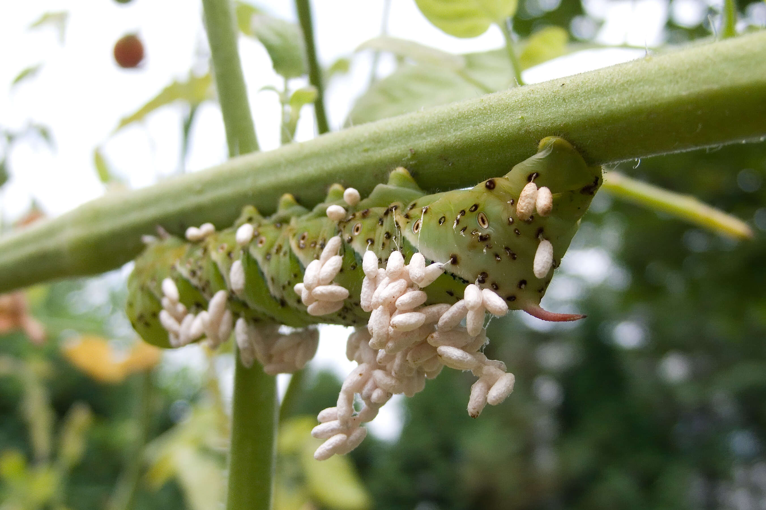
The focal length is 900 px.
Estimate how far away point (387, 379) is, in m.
0.123
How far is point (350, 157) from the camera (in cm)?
12.7
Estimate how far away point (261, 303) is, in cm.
14.2
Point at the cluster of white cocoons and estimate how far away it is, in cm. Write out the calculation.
Location: (410, 347)
Opposite edges: (315, 453), (476, 286)
Size in the image = √((476 − 315)² + (453 − 286)²) = 232 px
Physical size ≈ 3.1 cm
Distance from the camera = focal length × physical size ÷ size in the image = 900 × 3.1 ÷ 232 = 12.0 cm
